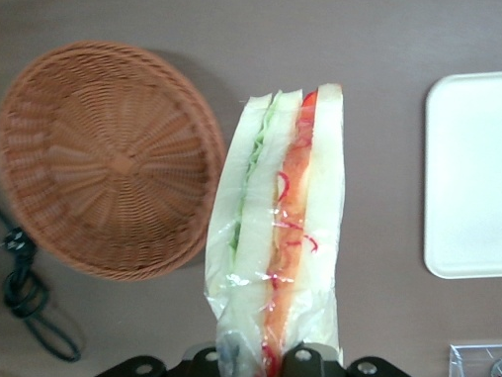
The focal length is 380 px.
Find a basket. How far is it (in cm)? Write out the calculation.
Location: (98, 156)
Opposite edges: (79, 267), (132, 46)
Span in the image = √((132 - 79)² + (267 - 46)²) = 227 px
True span ≈ 28.7 cm
Distance from the camera = focal length × true span / span in the image = 380 × 28.7 / 227 = 48.0 cm
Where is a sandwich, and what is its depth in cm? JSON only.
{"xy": [281, 215], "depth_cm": 13.6}
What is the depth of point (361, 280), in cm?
54.1
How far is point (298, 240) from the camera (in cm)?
13.1
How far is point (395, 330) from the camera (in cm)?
55.9
